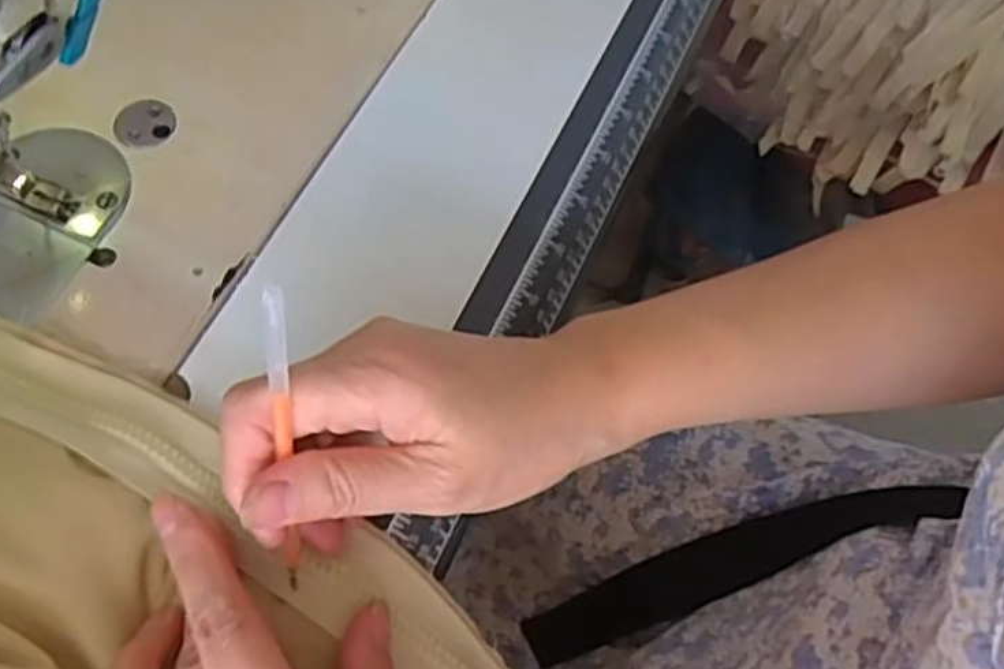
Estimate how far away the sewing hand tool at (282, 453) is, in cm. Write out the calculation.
Edge pixels: (272, 286), (293, 588)
Physical span across the line of sight ≈ 8.6 cm
Span in pixels = sqrt((293 - 272)^2 + (588 - 286)^2) = 303 px
Focal length ≈ 880 px
Distance from the camera = focal length * physical span / span in pixels = 880 * 8.6 / 303 = 25.0 cm
